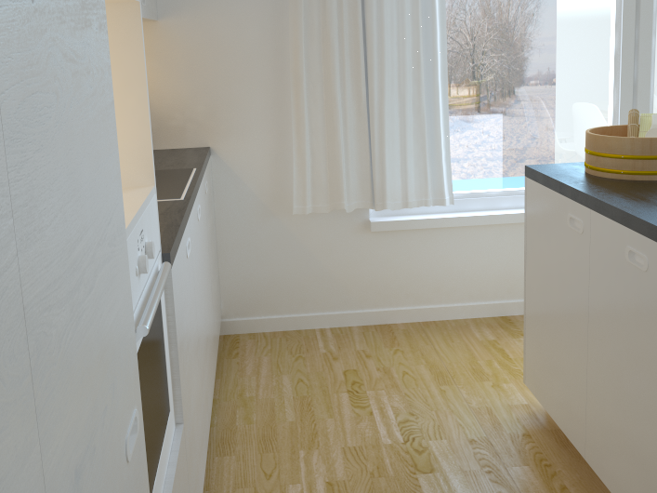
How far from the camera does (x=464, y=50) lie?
4009mm

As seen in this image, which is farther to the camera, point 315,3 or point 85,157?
point 315,3

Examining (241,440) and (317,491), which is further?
(241,440)

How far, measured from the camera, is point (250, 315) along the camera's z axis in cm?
414

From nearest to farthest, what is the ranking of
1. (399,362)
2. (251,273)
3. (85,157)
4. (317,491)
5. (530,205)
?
(85,157), (317,491), (530,205), (399,362), (251,273)

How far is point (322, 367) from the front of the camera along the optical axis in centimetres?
370

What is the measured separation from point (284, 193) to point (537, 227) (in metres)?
1.45

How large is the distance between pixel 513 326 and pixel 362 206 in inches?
38.0

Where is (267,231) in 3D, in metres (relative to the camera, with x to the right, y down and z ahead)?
(-0.30, -0.08, 4.05)

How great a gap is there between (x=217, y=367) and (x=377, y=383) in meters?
0.74

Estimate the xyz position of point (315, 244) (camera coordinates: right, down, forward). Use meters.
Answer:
(-0.06, -0.01, 4.09)

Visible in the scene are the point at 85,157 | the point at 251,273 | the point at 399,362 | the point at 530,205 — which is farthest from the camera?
the point at 251,273

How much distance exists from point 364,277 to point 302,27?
1.27m

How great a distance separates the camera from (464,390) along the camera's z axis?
135 inches

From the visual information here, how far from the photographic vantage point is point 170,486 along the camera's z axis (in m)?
1.81

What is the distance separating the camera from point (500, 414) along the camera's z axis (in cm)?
320

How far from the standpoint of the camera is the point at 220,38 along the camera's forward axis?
380 cm

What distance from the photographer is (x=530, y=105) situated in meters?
4.10

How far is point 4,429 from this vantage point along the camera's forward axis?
0.69 m

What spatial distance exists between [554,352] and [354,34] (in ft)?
5.74

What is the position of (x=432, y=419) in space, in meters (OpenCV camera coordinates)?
(0.40, 0.65, 3.18)

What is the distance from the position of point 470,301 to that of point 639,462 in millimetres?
1998

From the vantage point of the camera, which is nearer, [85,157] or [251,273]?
[85,157]
